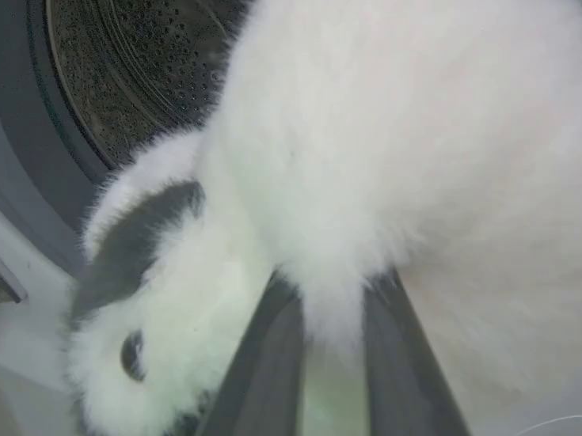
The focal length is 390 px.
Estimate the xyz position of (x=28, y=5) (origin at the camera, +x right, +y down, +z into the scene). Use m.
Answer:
(-0.113, -0.092, 0.173)

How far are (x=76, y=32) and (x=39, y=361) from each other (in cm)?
21.4

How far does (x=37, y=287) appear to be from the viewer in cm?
25.8

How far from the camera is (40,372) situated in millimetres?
287

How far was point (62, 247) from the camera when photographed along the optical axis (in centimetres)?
23.7

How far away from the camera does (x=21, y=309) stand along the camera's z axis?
0.873 ft

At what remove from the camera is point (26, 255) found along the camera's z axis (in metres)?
0.24

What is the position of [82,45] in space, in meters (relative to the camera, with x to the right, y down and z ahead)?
(-0.111, -0.092, 0.214)

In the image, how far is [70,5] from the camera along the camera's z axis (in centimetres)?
19.5

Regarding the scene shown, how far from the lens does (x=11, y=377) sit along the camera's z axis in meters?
0.29

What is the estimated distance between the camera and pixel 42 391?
29.9 cm

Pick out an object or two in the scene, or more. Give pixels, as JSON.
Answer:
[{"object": "plush toy", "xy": [441, 145]}, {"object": "steel drum", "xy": [132, 42]}]
